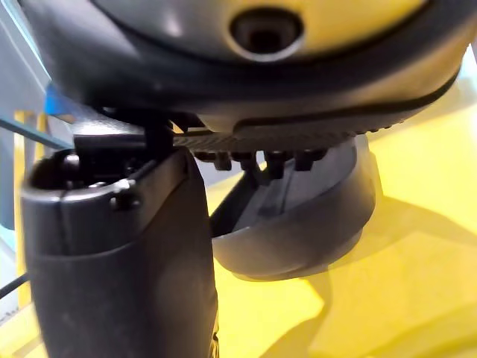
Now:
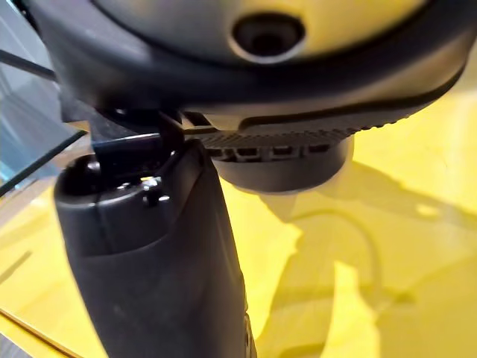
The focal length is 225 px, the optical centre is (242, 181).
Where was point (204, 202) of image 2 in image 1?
on the gripper
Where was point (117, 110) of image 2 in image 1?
on the gripper
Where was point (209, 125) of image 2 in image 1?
on the gripper
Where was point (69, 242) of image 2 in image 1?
on the gripper
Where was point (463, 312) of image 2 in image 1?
out of view
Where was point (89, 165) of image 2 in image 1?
on the gripper
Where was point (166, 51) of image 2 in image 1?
on the gripper
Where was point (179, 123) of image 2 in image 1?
on the gripper
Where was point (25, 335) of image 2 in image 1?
out of view
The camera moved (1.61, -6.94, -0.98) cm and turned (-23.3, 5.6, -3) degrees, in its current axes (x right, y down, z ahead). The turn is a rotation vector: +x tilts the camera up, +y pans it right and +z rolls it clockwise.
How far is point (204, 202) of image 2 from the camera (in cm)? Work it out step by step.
Same point in image 1: it moves with the camera, so can't triangulate
Depth by eye ≈ 6.2 cm
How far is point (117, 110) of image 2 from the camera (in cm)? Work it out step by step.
Same point in image 1: it moves with the camera, so can't triangulate
Depth by eye ≈ 6.1 cm
